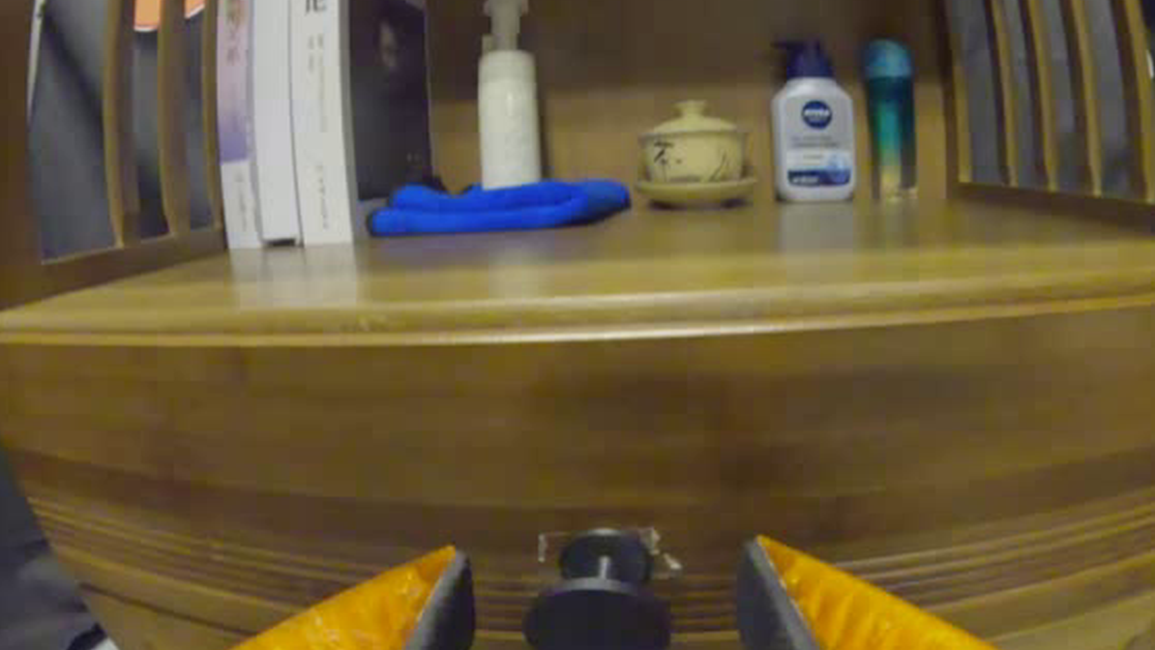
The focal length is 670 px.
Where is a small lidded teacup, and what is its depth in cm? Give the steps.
Pixel: (692, 154)
Opposite edges: (640, 153), (746, 153)
Span in the image = 746 - 640 = 106 px
True span ≈ 7.4 cm
Distance from the camera = focal length * true span / span in the image = 670 * 7.4 / 106 = 46.8 cm
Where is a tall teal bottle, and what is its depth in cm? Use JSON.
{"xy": [891, 116], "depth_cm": 46.6}
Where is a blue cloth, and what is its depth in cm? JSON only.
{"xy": [499, 205], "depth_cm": 41.5}
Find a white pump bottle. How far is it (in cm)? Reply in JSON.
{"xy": [508, 100], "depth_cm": 47.4}
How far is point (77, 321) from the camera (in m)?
0.19
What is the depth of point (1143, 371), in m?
0.16
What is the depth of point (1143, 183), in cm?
25.3
